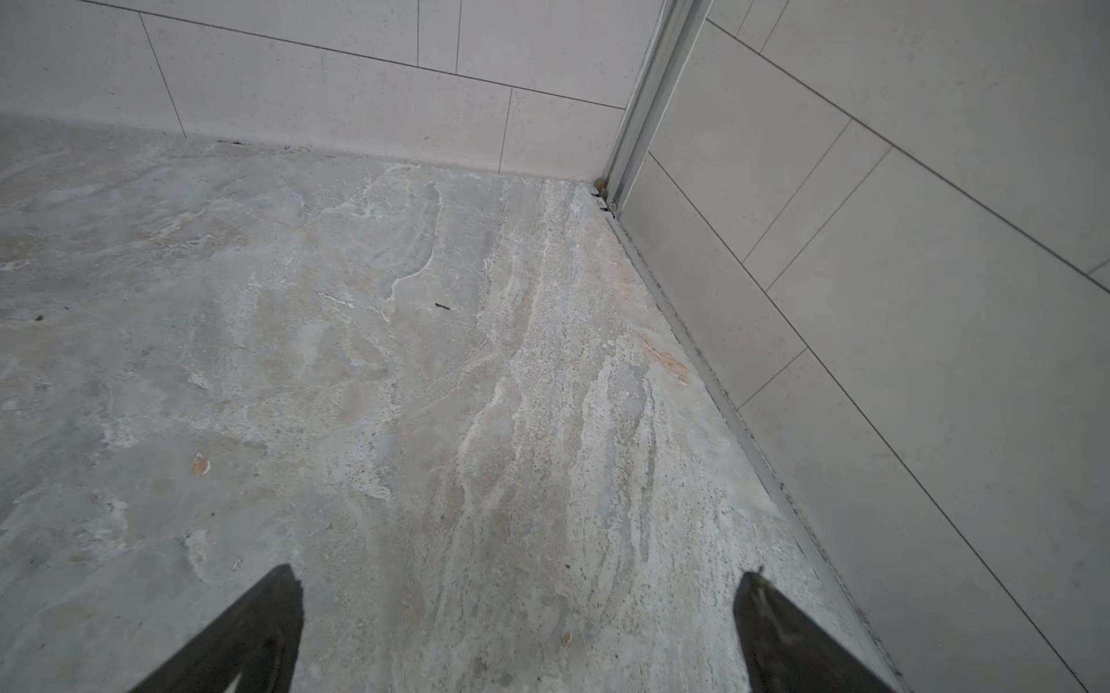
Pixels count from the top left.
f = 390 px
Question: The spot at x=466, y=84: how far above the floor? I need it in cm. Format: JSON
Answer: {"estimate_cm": 6.4}

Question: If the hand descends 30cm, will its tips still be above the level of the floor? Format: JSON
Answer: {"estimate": false}

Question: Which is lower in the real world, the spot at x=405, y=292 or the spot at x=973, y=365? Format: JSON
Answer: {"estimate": "spot at x=405, y=292"}

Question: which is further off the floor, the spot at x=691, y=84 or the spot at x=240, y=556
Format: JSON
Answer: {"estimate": "spot at x=691, y=84"}

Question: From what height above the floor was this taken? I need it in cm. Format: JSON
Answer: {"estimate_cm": 21.6}

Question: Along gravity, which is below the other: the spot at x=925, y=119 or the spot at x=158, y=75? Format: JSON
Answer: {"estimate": "spot at x=158, y=75"}

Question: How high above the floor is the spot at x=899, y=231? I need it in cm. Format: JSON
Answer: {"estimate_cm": 13.3}

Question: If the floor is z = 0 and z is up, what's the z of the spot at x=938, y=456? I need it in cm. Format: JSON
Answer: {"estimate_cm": 6.5}

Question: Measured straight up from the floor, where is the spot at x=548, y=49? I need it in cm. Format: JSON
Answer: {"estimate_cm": 10.3}

